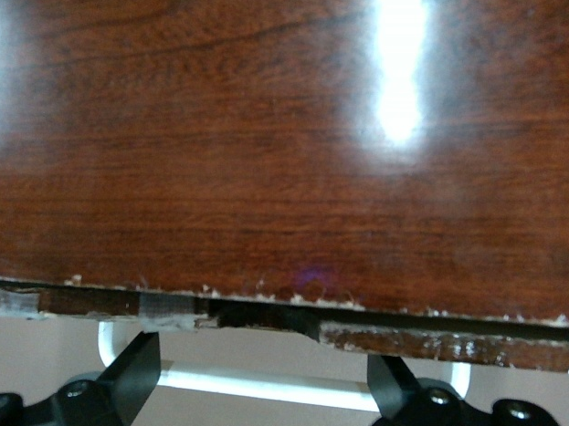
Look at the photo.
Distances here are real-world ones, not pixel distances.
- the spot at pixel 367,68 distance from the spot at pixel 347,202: 4.1 cm
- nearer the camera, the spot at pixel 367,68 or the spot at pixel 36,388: the spot at pixel 367,68
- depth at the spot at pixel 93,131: 11.7 cm
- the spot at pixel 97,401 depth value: 9.8 cm
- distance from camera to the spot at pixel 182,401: 31.2 cm
